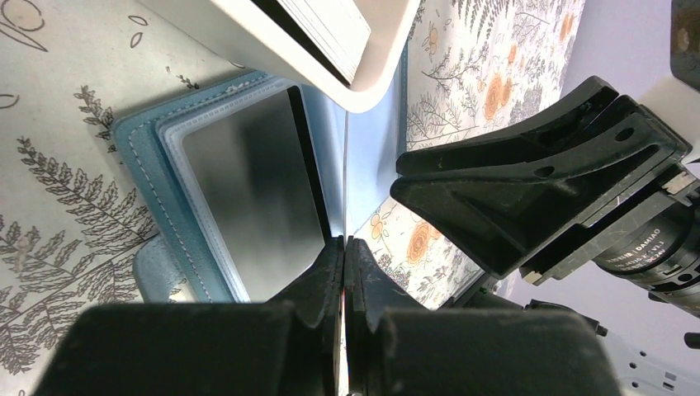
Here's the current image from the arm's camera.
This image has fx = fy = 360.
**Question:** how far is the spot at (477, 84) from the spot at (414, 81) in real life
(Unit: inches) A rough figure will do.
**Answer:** 5 inches

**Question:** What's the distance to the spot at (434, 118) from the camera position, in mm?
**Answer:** 269 millimeters

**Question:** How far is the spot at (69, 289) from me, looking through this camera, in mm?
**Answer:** 107 millimeters

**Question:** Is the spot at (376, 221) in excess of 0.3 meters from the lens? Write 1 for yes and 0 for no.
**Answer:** 0

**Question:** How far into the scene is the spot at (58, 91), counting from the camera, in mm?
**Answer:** 92 millimeters

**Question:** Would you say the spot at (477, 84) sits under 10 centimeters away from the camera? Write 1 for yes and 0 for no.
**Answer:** 0

